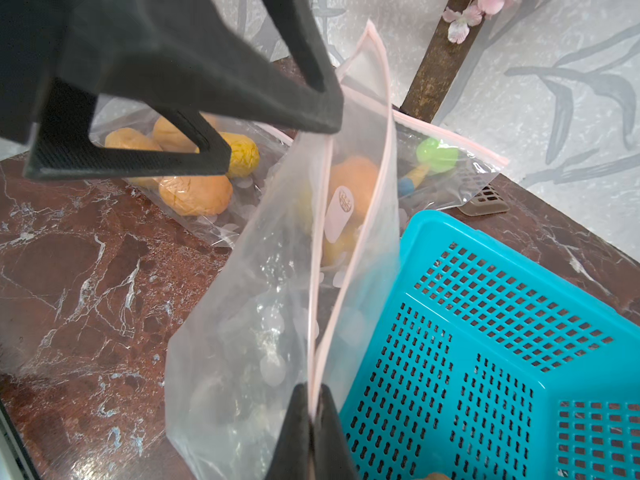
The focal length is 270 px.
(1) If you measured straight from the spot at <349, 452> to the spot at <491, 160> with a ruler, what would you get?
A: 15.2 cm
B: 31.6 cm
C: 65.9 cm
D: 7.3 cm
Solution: B
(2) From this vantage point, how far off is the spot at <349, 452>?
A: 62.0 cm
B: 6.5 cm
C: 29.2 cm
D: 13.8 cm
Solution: B
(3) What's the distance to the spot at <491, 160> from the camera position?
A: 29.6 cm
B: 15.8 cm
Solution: A
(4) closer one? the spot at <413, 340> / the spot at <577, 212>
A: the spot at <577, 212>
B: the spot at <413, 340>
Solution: B
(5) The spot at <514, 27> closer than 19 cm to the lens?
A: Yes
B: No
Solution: B
